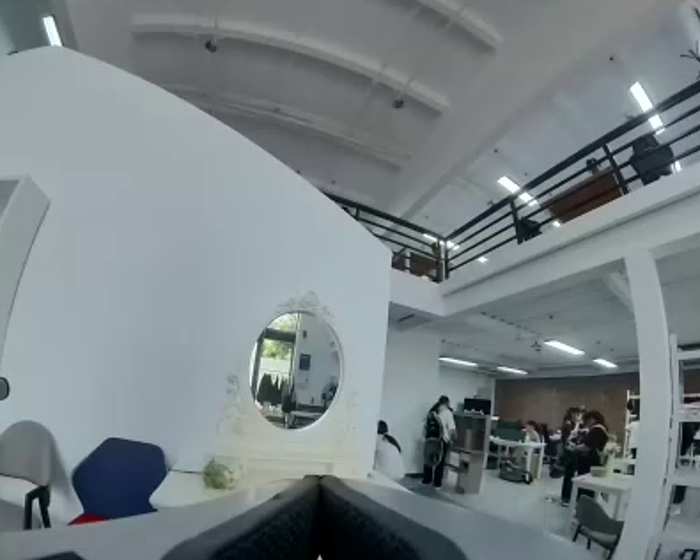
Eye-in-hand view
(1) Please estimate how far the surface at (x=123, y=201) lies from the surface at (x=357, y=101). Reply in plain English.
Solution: The surface at (x=123, y=201) and the surface at (x=357, y=101) sit about 480.1 cm from each other.
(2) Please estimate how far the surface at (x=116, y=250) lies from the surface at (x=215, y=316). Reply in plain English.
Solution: The surface at (x=116, y=250) and the surface at (x=215, y=316) sit about 57.6 cm from each other.
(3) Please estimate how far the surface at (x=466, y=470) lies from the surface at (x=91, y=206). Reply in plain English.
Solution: The surface at (x=466, y=470) and the surface at (x=91, y=206) sit about 543.7 cm from each other.
